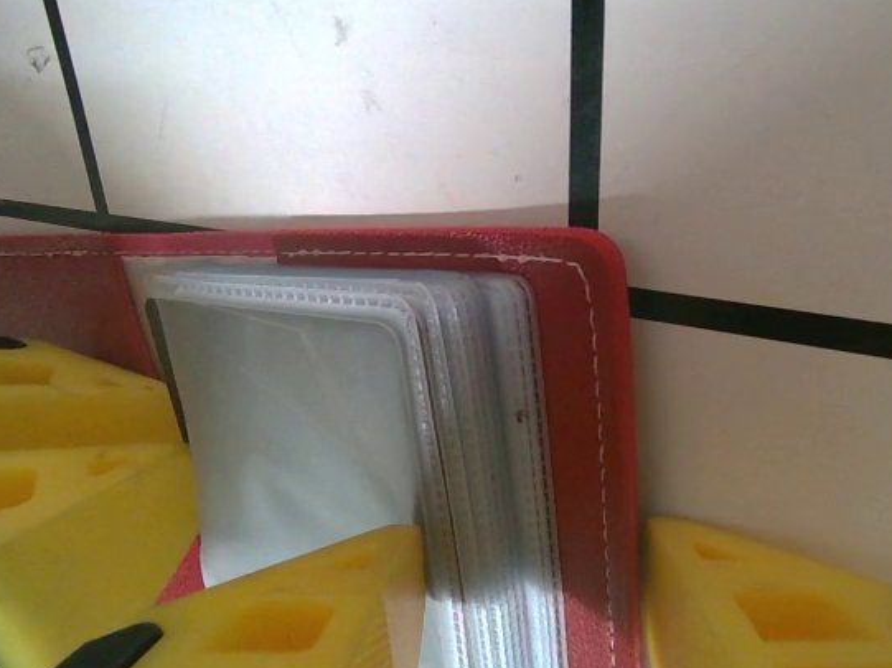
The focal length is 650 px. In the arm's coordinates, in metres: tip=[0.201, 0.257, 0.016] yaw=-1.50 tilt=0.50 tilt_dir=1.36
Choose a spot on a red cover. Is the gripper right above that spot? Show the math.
Red cover: pixel (577, 409)
Where the gripper would land: (533, 555)
Gap right in the image ≈ 0.007 m
Gap up in the image ≈ 0.026 m
Image right, in the arm's axes = (cos(yaw), sin(yaw)) = (cos(-1.50), sin(-1.50)) = (0.071, -0.997)
Image up, in the arm's axes = (-sin(yaw), cos(yaw)) = (0.997, 0.071)
Move = gap right × image right + gap up × image up = 0.007 × (0.071, -0.997) + 0.026 × (0.997, 0.071) = (0.026, -0.005) m
Target = tip + move = (0.201, 0.257) + (0.026, -0.005) = (0.227, 0.252) m
Length of the move = √(0.026² + (-0.005)²) = 0.026 m
Lined up (within 0.02 m)? 0.026 ≥ 0.02, so no
